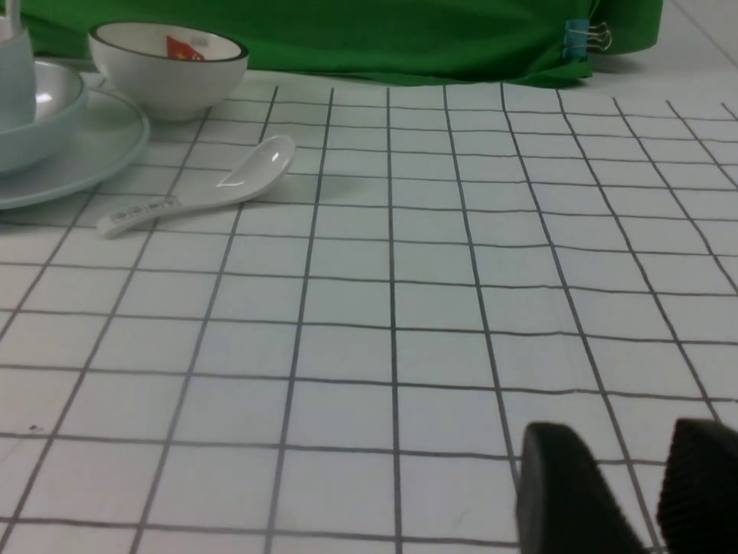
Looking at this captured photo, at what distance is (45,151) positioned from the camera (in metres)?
0.435

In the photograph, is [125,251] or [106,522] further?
[125,251]

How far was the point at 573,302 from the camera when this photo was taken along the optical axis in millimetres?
383

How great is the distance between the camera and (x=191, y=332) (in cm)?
35.0

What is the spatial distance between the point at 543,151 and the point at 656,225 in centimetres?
11.4

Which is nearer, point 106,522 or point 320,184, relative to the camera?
point 106,522

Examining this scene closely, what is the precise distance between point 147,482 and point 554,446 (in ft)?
0.718

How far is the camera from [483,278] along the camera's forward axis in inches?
15.64

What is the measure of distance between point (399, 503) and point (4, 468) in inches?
6.26

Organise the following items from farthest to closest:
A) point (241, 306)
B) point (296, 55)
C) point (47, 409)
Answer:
point (296, 55) > point (241, 306) > point (47, 409)

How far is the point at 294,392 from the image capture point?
0.320m

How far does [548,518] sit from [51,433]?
0.265 m

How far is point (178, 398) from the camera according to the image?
0.315 metres

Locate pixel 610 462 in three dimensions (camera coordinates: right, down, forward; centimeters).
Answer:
(10.2, 7.8, 29.5)

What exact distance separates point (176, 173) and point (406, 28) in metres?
0.257

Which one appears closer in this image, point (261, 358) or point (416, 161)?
point (261, 358)

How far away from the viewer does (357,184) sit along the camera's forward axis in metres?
0.478

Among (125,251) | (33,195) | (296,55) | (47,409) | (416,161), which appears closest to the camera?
(47,409)

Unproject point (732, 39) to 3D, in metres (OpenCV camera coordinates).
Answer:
(0.392, -0.256, 0.760)

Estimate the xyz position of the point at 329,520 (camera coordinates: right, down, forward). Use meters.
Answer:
(-0.015, 0.094, 0.267)

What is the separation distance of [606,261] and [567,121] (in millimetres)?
201

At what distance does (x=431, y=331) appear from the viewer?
35.8 cm

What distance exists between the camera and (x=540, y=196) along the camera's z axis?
474mm
